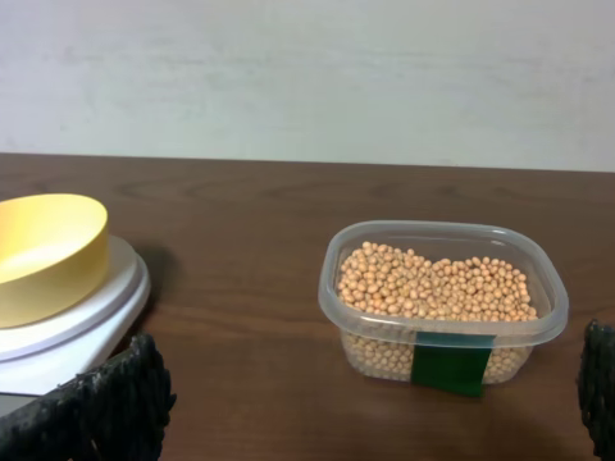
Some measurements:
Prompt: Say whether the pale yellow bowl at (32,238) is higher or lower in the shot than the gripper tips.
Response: Higher

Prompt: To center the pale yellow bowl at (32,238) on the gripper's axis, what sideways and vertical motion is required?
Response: 26.9cm left, 7.5cm down

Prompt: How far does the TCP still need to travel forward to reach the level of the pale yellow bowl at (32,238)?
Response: 22.5cm

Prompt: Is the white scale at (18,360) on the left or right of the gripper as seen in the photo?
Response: Left

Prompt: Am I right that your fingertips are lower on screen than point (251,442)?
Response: No

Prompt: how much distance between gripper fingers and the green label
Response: 19.3cm

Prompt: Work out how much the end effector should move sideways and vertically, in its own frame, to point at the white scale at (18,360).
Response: 23.2cm left, 12.4cm down

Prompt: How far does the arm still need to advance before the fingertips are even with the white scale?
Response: 14.1cm

